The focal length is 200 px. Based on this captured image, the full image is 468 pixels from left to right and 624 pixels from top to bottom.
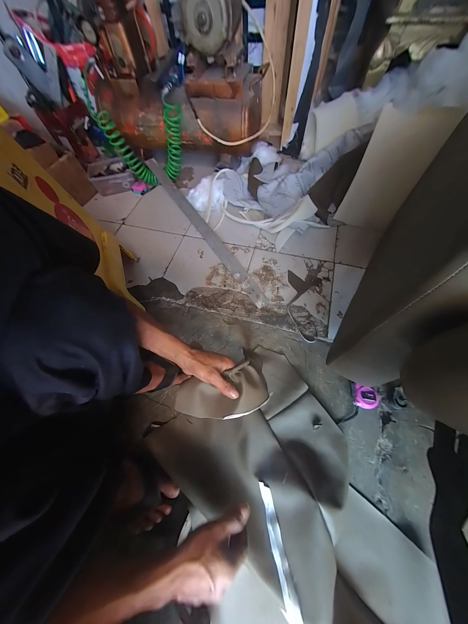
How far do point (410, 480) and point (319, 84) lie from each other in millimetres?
1976

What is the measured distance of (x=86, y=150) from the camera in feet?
3.195

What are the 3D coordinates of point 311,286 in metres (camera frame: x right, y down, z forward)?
(0.268, -0.088, 0.678)

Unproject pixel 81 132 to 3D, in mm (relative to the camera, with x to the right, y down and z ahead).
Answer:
(-721, -850, 935)

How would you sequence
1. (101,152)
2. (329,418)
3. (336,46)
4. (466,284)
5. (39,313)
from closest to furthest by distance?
1. (39,313)
2. (466,284)
3. (329,418)
4. (101,152)
5. (336,46)

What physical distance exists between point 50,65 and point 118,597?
1.599 metres

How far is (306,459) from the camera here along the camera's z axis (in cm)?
45.7

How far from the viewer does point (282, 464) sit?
45.6 centimetres

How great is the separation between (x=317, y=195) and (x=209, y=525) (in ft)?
3.455

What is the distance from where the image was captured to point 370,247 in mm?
728

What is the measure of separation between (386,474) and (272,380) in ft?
1.065

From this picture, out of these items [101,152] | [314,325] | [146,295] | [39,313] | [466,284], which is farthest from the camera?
[101,152]

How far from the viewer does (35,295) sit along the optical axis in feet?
0.588

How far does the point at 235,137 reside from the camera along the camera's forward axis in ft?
2.450

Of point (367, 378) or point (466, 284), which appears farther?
point (367, 378)

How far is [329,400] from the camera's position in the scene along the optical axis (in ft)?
1.759

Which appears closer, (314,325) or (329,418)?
(329,418)

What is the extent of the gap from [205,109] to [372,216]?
2.493 feet

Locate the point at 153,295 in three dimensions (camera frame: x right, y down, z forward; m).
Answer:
(-0.288, -0.058, 0.701)

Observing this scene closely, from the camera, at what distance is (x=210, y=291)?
699 mm

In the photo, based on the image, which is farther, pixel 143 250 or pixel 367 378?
pixel 143 250

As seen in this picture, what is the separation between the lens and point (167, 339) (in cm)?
39.2

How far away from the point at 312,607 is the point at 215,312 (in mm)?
632
